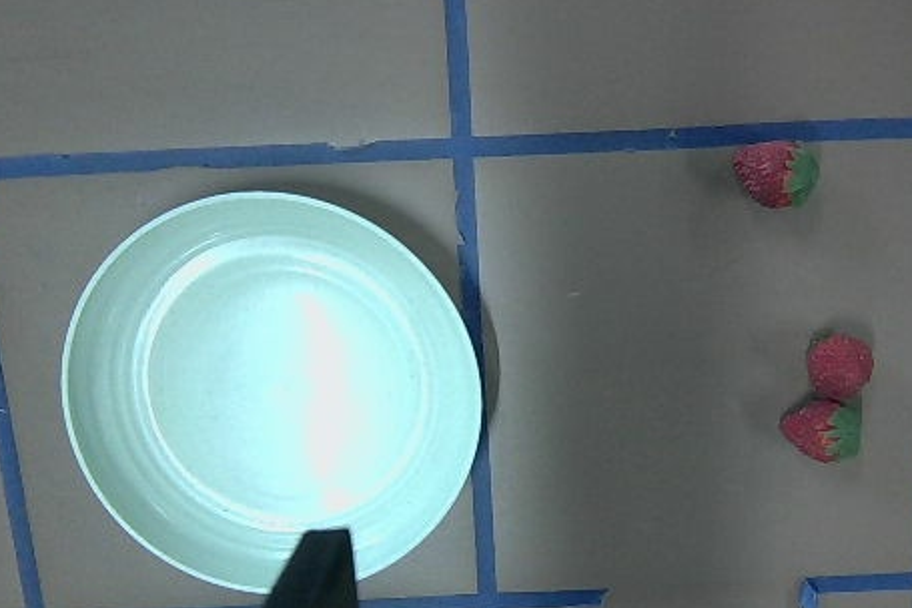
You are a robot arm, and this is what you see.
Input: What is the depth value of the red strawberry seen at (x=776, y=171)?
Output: 41.9cm
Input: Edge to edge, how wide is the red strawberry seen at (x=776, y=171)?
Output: 3.7cm
